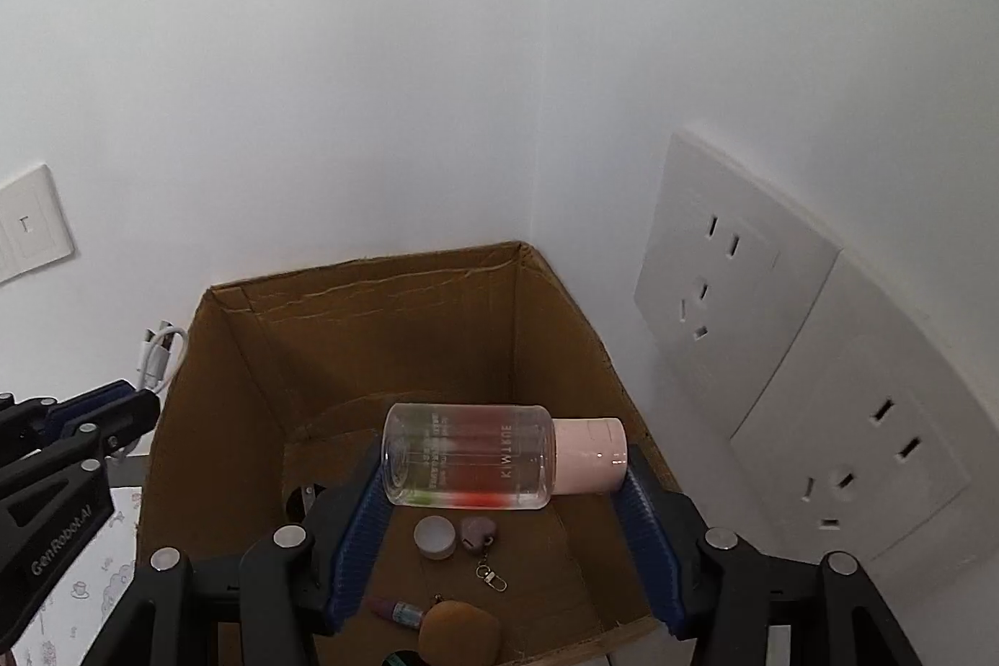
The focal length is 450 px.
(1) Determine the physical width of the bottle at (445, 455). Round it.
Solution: 0.03 meters
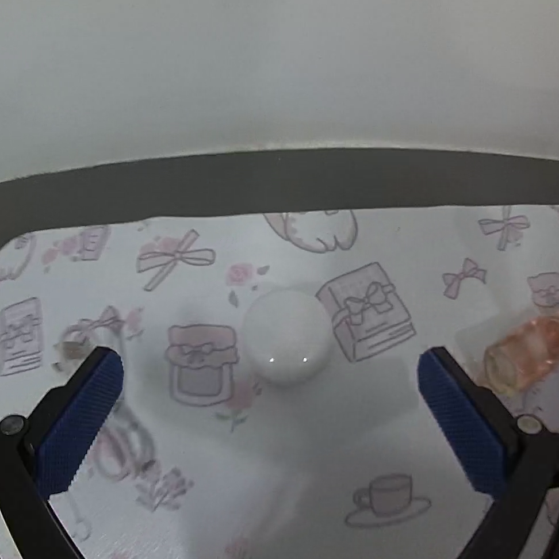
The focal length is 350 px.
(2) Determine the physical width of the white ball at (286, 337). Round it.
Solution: 0.04 meters
